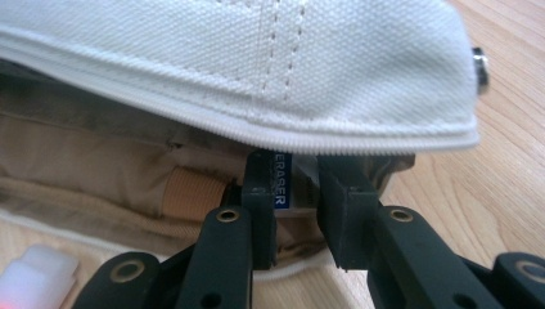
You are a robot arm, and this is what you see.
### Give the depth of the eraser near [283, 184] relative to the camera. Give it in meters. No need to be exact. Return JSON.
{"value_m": 0.09}

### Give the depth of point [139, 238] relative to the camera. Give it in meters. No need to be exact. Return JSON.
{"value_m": 0.12}

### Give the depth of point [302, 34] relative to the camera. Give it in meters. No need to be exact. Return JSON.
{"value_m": 0.06}

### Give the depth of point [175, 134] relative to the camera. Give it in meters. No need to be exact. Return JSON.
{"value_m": 0.14}

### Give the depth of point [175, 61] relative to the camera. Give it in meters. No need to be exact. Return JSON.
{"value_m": 0.07}

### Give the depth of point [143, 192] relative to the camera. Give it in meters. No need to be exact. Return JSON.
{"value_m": 0.13}

